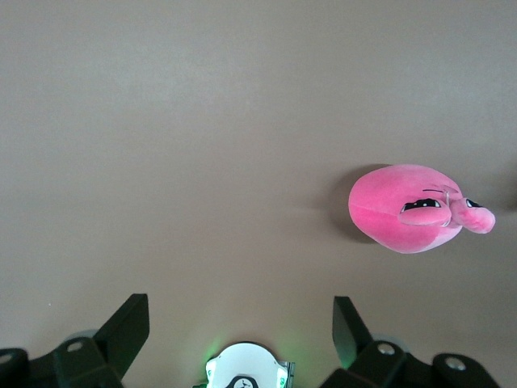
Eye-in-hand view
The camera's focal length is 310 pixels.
(1) You're looking through the wrist camera. How would you move to aim straight at the toy at (408, 206)? I need it in cm. A rough figure will do. Format: JSON Positive means left and up.
Solution: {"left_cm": -21, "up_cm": 3}
(2) What's the along-axis gap between the gripper tips and the toy at (408, 206)? I need it in cm. A rough figure will do. Format: JSON
Solution: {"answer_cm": 27}
